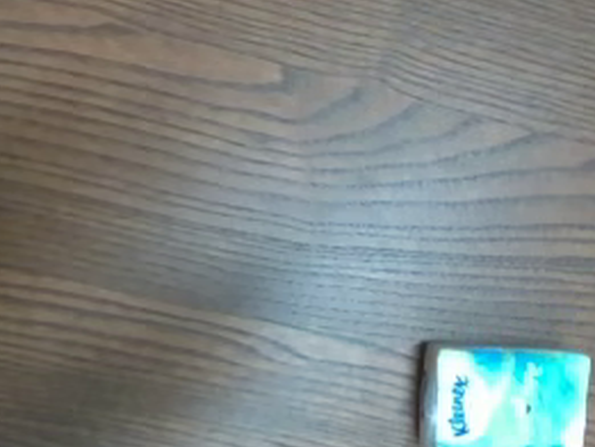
Query: From this vantage point, how far off is point x=343, y=119? Tell me briefly.
Result: Close to 36.6 centimeters.
Query: From this vantage point, how far off is point x=299, y=274? Tell me briefly.
Result: Close to 35.8 centimeters.
Query: From this vantage point, how far off is point x=33, y=425? Tell me briefly.
Result: Close to 33.6 centimeters.
Query: From this vantage point, how far off is point x=256, y=115? Tell me briefly.
Result: Close to 36.0 centimeters.
Query: From this vantage point, how far off is point x=295, y=210? Tell me briefly.
Result: Close to 36.0 centimeters.
Query: From this vantage point, how far off is point x=249, y=55? Tell me briefly.
Result: Close to 36.0 centimeters.
